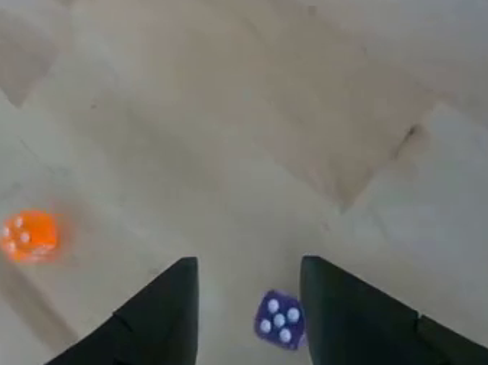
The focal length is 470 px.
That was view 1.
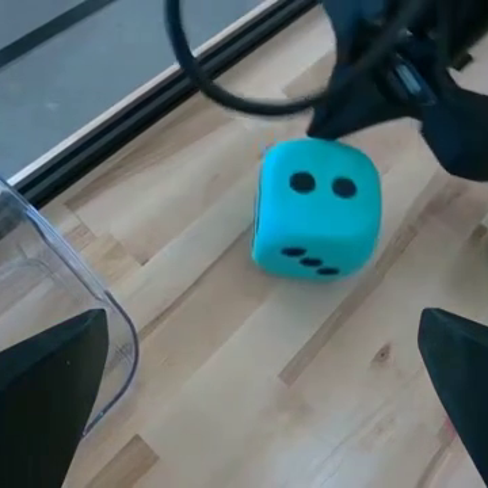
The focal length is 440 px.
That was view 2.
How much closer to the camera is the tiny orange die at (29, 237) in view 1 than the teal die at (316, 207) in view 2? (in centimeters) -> 12.6 centimetres
